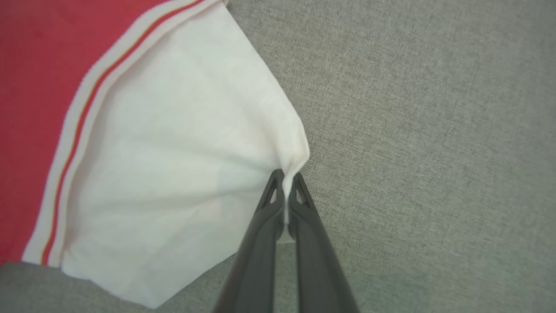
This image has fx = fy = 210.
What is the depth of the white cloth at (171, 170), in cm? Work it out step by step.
Physical span ≈ 14.6 cm
Opposite edges: (68, 274), (270, 72)
Span in the image = √((270 - 68)² + (274 - 72)²) = 286 px
Depth = focal length × physical span / span in the image = 210 × 14.6 / 286 = 10.7 cm
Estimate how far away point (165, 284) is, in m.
0.107
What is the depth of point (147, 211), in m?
0.105
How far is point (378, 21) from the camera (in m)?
0.117
